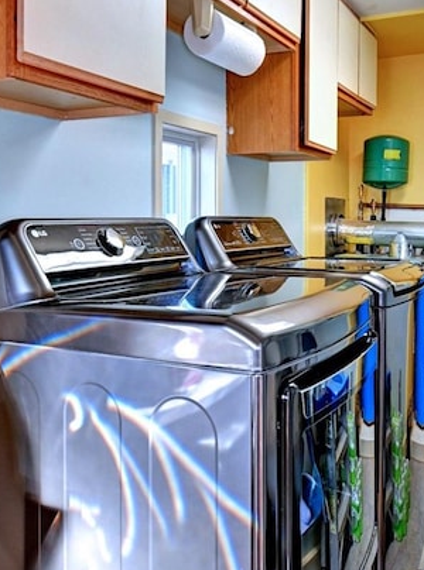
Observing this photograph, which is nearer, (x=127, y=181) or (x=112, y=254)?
(x=112, y=254)

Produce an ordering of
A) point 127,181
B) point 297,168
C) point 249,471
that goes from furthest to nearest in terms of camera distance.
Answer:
point 297,168 → point 127,181 → point 249,471

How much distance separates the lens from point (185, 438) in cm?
111

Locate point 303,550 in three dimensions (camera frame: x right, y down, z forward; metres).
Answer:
(0.17, 0.50, 1.21)

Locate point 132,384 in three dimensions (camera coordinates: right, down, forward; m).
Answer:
(-0.14, 0.18, 1.17)

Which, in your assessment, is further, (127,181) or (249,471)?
(127,181)

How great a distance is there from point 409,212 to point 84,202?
3.23 m

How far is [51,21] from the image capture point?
1.36 m

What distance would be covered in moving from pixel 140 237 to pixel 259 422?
36.3 inches

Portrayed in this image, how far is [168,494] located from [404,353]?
1127mm

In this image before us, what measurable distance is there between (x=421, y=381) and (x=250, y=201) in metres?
1.25

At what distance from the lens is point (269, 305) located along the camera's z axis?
49.2 inches

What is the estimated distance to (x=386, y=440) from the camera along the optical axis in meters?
1.86

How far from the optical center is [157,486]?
3.76 feet

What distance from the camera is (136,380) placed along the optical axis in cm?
116

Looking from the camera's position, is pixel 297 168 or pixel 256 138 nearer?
pixel 256 138

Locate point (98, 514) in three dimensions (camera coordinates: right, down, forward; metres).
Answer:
(-0.21, 0.43, 1.22)

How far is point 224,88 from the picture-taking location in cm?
283

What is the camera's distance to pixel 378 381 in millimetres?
1758

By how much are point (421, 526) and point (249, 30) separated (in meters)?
1.96

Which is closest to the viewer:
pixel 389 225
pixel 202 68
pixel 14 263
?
pixel 14 263

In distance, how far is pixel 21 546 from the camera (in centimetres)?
135

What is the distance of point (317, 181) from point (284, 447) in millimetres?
2981
